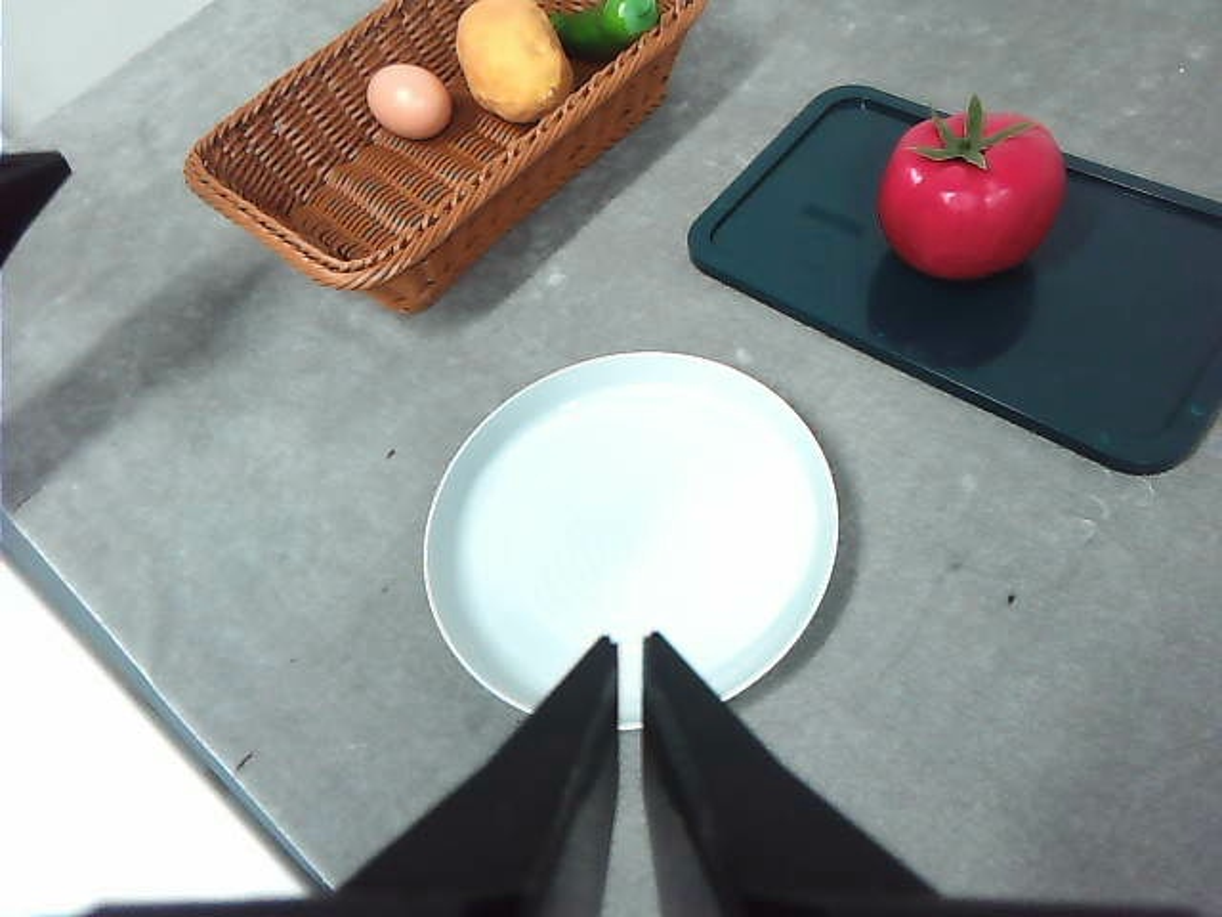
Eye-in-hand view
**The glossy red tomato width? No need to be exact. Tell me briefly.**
About 0.08 m.

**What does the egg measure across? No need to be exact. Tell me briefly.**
About 0.05 m.

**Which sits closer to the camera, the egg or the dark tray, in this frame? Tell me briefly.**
The dark tray, by the look of it.

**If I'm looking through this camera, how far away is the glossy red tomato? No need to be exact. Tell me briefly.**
The camera is 0.38 m from the glossy red tomato.

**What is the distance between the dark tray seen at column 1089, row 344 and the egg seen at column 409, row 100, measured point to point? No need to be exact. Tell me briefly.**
About 0.41 m apart.

